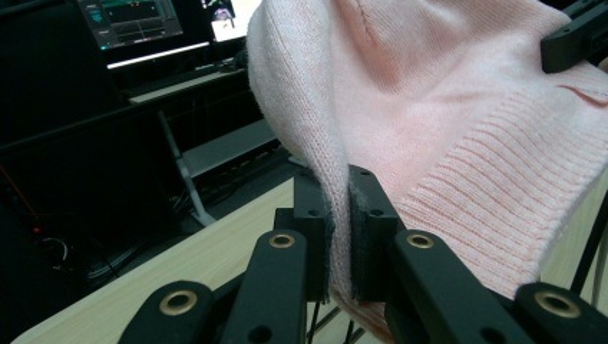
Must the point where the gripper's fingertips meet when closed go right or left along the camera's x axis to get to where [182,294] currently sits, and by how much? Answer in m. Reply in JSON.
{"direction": "left", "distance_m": 0.033}

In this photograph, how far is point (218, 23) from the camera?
66.90 inches

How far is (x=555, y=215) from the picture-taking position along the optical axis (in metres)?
0.115

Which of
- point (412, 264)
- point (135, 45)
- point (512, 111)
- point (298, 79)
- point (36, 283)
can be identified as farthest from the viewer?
point (135, 45)

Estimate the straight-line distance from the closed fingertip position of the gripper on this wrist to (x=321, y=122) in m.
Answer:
0.029

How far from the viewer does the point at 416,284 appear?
0.058m

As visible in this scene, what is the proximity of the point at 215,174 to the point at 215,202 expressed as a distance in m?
0.212

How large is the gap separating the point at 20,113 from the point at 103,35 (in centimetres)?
54.2

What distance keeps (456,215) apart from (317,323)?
0.219m

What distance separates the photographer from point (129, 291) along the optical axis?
37.9cm

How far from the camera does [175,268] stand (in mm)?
401

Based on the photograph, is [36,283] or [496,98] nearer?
[496,98]

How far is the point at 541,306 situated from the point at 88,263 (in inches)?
72.71

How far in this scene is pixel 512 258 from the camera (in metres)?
0.099

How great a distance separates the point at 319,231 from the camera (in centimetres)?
8.0

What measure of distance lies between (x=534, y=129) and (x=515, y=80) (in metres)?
0.042

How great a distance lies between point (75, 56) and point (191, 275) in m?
0.980

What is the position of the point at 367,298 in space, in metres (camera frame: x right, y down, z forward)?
(0.017, 0.034, 0.083)

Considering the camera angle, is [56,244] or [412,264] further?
[56,244]

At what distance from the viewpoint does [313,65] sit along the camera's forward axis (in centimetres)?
10.0

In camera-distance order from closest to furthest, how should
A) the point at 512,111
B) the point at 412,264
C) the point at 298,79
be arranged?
1. the point at 412,264
2. the point at 298,79
3. the point at 512,111

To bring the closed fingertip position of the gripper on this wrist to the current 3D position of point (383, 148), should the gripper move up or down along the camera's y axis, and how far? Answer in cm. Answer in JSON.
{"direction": "up", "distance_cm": 2.0}

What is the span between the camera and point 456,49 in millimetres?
193

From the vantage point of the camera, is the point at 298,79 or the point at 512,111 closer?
the point at 298,79

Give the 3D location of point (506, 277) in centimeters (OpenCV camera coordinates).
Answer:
(6.3, 3.2, 9.5)

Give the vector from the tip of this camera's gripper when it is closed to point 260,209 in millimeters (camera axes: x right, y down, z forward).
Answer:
(-78, 51, 371)

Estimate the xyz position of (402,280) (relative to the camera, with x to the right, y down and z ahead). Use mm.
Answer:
(20, 22, 64)
